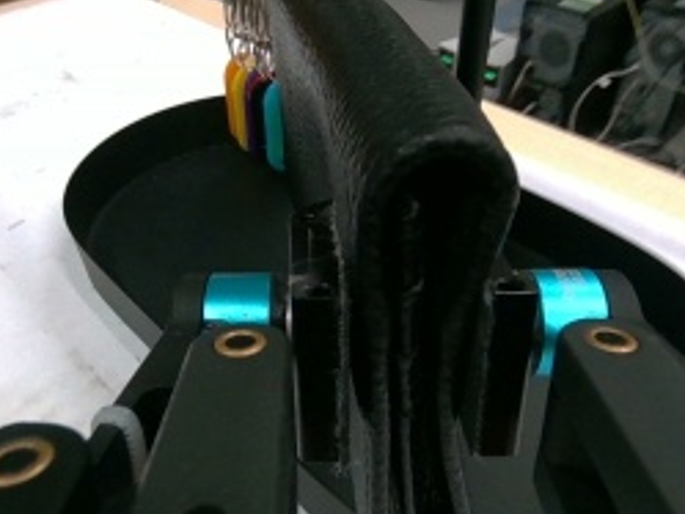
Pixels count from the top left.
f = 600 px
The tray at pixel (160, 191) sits 0.310m from the camera.
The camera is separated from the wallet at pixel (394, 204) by 0.077m.
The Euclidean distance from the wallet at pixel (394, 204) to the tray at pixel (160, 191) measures 0.255m.
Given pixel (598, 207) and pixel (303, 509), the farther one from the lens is pixel (598, 207).
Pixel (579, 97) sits 1.463m from the camera.
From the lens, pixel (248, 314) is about 0.088m away.
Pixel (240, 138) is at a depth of 0.311m.
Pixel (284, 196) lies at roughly 0.307m from the camera.
